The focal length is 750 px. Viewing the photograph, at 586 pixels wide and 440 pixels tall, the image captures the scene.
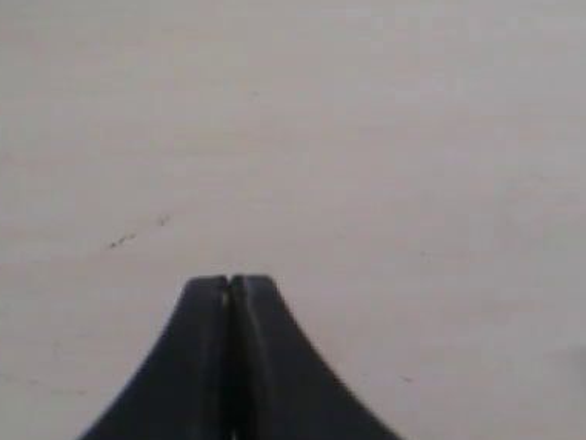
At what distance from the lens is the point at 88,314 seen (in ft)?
1.131

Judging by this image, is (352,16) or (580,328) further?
(352,16)

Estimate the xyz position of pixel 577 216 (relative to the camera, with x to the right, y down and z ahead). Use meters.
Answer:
(0.145, -0.003, 0.410)

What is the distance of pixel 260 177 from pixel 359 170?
0.056m

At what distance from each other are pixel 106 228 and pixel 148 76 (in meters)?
0.153

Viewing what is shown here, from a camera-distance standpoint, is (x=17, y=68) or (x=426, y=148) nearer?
(x=426, y=148)

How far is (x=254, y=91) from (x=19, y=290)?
20.8cm

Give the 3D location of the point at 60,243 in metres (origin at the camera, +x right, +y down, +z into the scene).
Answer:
(-0.117, 0.012, 0.378)

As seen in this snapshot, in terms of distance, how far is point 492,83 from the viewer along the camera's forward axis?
19.86 inches

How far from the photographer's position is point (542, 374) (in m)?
0.335

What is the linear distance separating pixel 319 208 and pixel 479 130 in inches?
4.87

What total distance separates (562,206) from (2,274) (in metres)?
0.287

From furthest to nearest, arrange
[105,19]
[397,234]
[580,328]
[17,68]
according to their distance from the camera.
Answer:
[105,19] > [17,68] > [397,234] > [580,328]

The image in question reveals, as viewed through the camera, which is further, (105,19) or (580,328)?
(105,19)

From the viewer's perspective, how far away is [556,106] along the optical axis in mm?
486

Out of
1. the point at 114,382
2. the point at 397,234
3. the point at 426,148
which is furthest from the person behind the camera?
the point at 426,148

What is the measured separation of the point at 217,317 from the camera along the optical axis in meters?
0.101

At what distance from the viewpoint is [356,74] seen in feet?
1.673

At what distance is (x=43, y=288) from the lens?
355mm

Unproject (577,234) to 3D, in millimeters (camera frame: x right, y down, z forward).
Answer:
(141, 6, 399)

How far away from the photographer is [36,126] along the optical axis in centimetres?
45.3

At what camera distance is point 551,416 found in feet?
1.053

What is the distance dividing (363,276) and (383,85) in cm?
17.4
